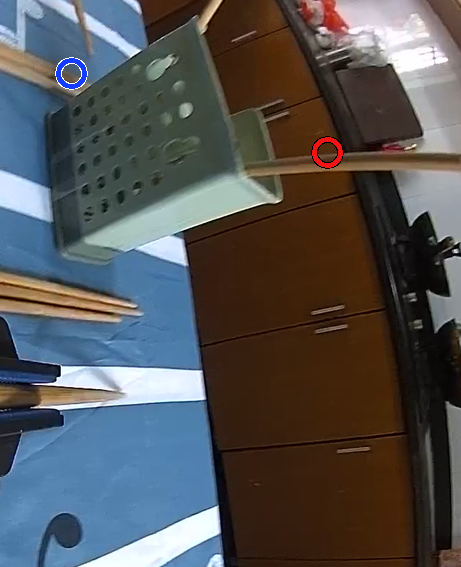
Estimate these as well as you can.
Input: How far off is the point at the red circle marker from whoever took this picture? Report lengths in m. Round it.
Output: 1.4
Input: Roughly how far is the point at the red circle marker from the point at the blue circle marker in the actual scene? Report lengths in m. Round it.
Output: 1.2
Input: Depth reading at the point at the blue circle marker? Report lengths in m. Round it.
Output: 0.4
